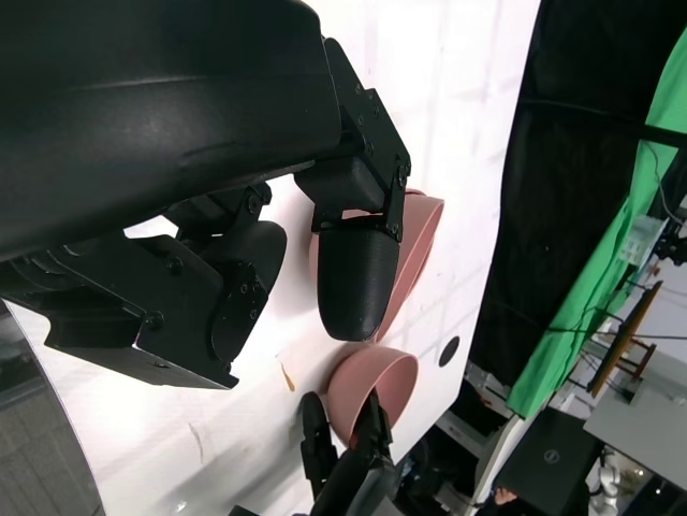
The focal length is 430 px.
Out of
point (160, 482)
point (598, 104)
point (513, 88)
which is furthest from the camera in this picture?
point (598, 104)

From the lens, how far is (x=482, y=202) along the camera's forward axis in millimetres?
570

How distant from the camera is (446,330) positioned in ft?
2.174

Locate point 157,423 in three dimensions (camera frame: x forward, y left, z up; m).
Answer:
(0.301, 0.137, -0.117)

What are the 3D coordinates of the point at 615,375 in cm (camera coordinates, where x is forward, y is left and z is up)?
(151.7, -95.8, -42.3)

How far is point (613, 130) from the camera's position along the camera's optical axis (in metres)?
0.752

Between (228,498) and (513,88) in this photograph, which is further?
(513,88)

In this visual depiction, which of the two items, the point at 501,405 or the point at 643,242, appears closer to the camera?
the point at 643,242

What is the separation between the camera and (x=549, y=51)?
0.768 meters

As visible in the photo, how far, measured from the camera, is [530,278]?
0.987m

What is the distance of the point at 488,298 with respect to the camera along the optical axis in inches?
42.93

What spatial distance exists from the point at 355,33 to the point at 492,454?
126.7 cm

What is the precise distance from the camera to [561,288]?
946mm

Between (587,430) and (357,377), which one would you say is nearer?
(357,377)

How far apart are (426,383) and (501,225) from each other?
455mm

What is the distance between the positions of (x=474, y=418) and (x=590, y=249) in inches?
26.88

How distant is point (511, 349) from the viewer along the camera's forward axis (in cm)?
110.8

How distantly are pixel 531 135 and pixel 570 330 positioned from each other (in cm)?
46.2

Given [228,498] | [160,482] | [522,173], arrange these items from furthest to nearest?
[522,173]
[228,498]
[160,482]

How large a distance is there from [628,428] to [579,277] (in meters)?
0.789

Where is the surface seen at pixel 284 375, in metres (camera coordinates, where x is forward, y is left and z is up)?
(0.394, 0.059, -0.109)

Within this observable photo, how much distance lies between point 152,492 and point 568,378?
122.3 centimetres

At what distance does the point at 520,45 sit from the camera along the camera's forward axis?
0.473 m
